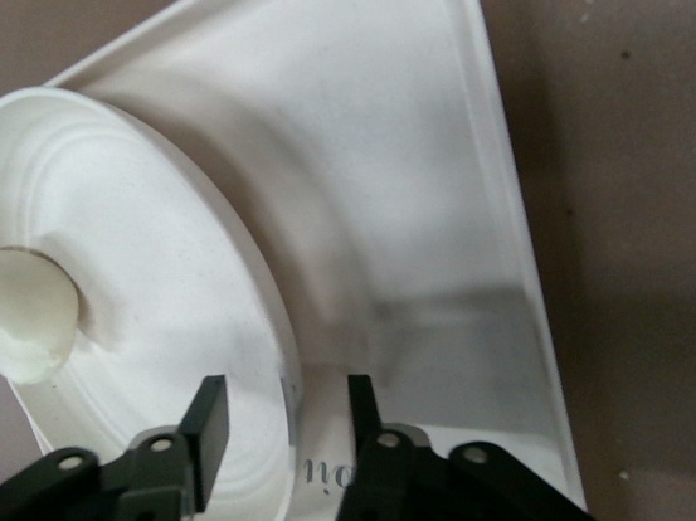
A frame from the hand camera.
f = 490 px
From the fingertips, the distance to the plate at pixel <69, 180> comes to 12 cm.
